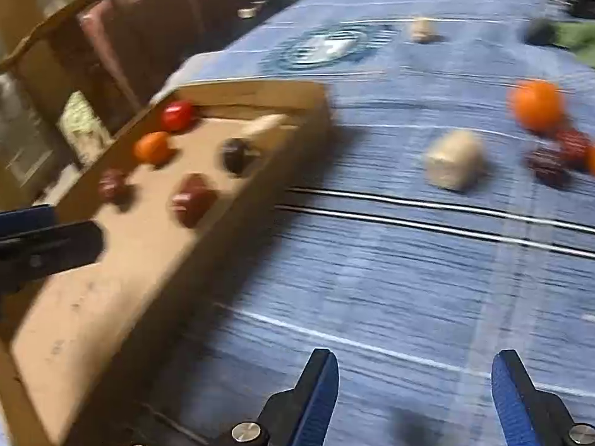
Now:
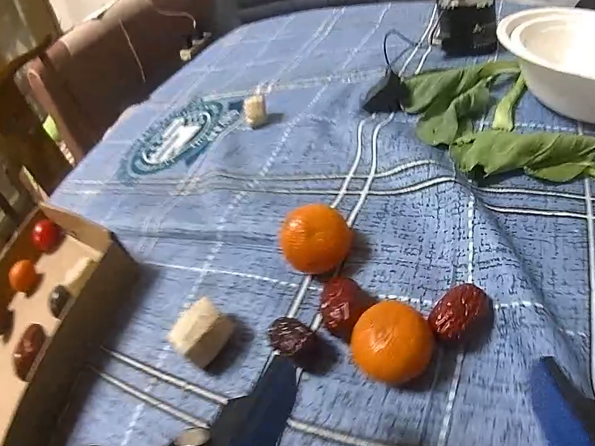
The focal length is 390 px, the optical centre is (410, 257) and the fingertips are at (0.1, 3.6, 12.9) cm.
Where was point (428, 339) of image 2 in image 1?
out of view
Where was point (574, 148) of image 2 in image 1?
out of view
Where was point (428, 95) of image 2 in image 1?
[570, 37]
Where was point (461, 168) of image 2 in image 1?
out of view
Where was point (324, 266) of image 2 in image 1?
[549, 125]
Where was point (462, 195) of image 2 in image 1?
out of view
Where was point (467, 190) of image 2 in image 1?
out of view
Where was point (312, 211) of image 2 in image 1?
[541, 84]
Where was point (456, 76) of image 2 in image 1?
[587, 28]
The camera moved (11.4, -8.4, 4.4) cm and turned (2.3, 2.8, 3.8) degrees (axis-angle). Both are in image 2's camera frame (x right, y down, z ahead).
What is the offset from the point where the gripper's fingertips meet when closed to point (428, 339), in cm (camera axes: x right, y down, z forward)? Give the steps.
Match in image 1: out of view, so can't triangulate
Depth ≈ 14.3 cm
Right of the camera = (x − centre x) × depth ÷ focal length = (428 − 410) × 14.3 ÷ 390 = 0.7 cm
Down from the camera = (y − centre y) × depth ÷ focal length = (339 − 257) × 14.3 ÷ 390 = 3.0 cm
Offset = (right, down, depth) − fingertips = (0.7, 3.0, 14.3) − (0.1, 3.6, 12.9) = (0.6, -0.6, 1.4) cm
Is that point where the fingertips would close? maybe
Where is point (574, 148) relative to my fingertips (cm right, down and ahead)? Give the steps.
Match in image 1: out of view, so can't triangulate
Depth ≈ 20.9 cm
Right of the camera ≈ 9.7 cm
Down from the camera ≈ -6.4 cm
Offset = (right, down, depth) − fingertips = (9.7, -6.4, 20.9) − (0.1, 3.6, 12.9) = (9.6, -10.0, 8.0) cm
Is that point where the fingertips would close? no
